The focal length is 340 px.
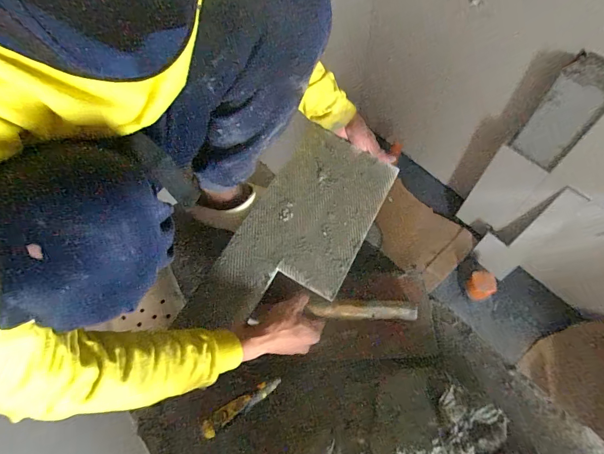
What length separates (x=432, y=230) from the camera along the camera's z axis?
1844 mm

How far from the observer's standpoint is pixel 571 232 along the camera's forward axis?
1373 millimetres

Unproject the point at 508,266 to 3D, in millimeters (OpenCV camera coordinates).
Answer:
(954, 184, 1594)

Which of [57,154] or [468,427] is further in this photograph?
[468,427]

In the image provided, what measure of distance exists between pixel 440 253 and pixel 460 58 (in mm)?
984

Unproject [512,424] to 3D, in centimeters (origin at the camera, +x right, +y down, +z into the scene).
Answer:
(30.7, 28.7, 50.3)

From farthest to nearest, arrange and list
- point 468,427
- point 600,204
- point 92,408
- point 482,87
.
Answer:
point 482,87 > point 600,204 > point 468,427 > point 92,408

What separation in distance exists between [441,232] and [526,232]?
394 mm

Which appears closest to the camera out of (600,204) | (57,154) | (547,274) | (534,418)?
(57,154)

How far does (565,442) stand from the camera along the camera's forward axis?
0.51 m

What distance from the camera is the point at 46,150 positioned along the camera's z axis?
249 mm

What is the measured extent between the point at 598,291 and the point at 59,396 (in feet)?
5.47

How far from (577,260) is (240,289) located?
1449mm

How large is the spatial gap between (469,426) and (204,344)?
1.225 ft

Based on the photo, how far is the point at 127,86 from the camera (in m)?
0.27

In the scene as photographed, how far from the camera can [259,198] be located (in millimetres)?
588

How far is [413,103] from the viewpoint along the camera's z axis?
1961mm

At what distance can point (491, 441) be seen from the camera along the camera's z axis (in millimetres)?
469

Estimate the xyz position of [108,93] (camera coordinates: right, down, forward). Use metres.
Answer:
(-0.148, -0.102, 0.263)

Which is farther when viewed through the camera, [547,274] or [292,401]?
[547,274]

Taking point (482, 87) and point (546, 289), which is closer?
point (546, 289)

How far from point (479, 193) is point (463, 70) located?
623 millimetres

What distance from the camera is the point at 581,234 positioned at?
1344 mm
